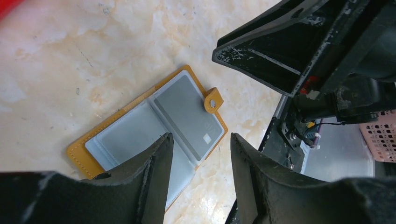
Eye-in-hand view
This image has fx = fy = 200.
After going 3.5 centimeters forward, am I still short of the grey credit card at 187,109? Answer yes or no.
yes
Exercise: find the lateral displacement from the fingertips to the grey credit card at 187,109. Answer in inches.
To be in line with the grey credit card at 187,109, the fingertips should slide 0.6 inches left.
